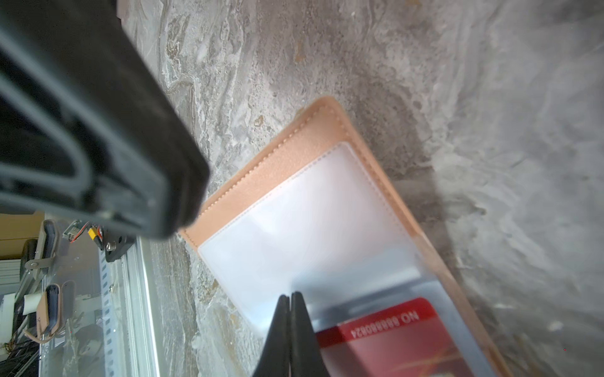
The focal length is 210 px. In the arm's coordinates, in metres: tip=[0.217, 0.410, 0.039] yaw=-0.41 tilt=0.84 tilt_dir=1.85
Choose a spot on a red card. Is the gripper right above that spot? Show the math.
Red card: at (397, 342)
Spot straight below the gripper: (311, 290)
Offset right in the picture ≈ 0.044 m
Offset up in the picture ≈ -0.005 m
Picture right, in the arm's axes = (cos(yaw), sin(yaw)) = (cos(-0.41), sin(-0.41)) = (0.917, -0.399)
Picture up, in the arm's axes = (-sin(yaw), cos(yaw)) = (0.399, 0.917)
Move = offset right × picture right + offset up × picture up = 0.044 × (0.917, -0.399) + (-0.005) × (0.399, 0.917) = (0.038, -0.022) m
Target = tip + move = (0.217, 0.410) + (0.038, -0.022) = (0.255, 0.388) m
Distance to move = √(0.038² + (-0.022)²) = 0.044 m
Lined up (within 0.02 m)? 0.044 ≥ 0.02, so no
